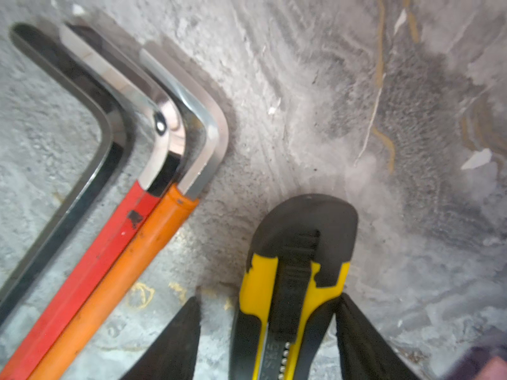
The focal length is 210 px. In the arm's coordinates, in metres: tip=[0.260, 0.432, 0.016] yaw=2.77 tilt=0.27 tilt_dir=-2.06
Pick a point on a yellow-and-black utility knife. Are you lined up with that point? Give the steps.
Yellow-and-black utility knife: at (290, 296)
Where the gripper would land: (261, 307)
Error right in the image ≈ 0.011 m
Error up in the image ≈ 0.015 m
Image right, in the arm's axes = (cos(yaw), sin(yaw)) = (cos(2.77), sin(2.77)) = (-0.932, 0.363)
Image up, in the arm's axes = (-sin(yaw), cos(yaw)) = (-0.363, -0.932)
Move = error right × image right + error up × image up = 0.011 × (-0.932, 0.363) + 0.015 × (-0.363, -0.932) = (-0.016, -0.010) m
New position = tip + move = (0.260, 0.432) + (-0.016, -0.010) = (0.244, 0.422) m
Distance to move = √((-0.016)² + (-0.010)²) = 0.019 m
Lined up (within 0.02 m)? 0.019 < 0.02, so yes
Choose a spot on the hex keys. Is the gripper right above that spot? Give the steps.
Hex keys: at (158, 131)
Where the gripper would land: (261, 307)
Error right in the image ≈ -0.034 m
Error up in the image ≈ 0.071 m
Image right, in the arm's axes = (cos(yaw), sin(yaw)) = (cos(2.77), sin(2.77)) = (-0.932, 0.363)
Image up, in the arm's axes = (-sin(yaw), cos(yaw)) = (-0.363, -0.932)
Move = error right × image right + error up × image up = -0.034 × (-0.932, 0.363) + 0.071 × (-0.363, -0.932) = (0.006, -0.079) m
New position = tip + move = (0.260, 0.432) + (0.006, -0.079) = (0.266, 0.353) m
Distance to move = √(0.006² + (-0.079)²) = 0.079 m
Lined up (within 0.02 m)? 0.079 ≥ 0.02, so no
